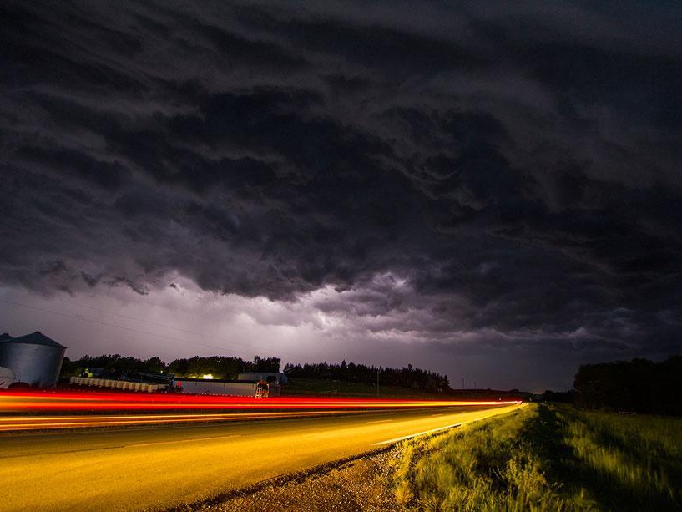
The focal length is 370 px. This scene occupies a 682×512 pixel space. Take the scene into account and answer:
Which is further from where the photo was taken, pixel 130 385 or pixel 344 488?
pixel 130 385

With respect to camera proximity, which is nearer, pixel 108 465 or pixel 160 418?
pixel 108 465

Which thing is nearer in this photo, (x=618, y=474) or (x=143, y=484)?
(x=143, y=484)

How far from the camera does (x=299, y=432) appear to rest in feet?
53.1

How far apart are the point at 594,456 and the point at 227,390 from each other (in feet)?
194

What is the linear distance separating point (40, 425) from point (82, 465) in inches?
339

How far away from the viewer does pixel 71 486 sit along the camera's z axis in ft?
21.2

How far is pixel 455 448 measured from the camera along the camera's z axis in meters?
11.5

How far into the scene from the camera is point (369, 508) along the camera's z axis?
6142 mm

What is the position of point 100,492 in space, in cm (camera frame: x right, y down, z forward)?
(-403, 399, 623)

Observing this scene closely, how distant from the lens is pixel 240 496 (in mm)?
6292

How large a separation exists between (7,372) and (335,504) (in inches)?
2262

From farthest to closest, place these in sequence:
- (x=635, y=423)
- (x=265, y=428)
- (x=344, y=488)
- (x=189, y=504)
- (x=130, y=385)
1. (x=130, y=385)
2. (x=635, y=423)
3. (x=265, y=428)
4. (x=344, y=488)
5. (x=189, y=504)

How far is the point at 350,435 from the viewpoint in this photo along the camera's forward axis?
16.1 metres

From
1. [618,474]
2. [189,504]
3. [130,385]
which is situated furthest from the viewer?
[130,385]

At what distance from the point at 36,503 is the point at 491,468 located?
9022mm

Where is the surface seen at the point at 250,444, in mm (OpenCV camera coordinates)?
(-2885, 6022, 11787)

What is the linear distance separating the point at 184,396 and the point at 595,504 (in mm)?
35349

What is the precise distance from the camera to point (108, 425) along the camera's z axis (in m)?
15.5

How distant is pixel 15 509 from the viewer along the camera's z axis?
532 cm

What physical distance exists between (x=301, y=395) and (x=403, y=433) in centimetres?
5213

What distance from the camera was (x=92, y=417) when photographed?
1897cm

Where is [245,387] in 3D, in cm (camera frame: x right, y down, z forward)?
(-1548, 2138, 6000)
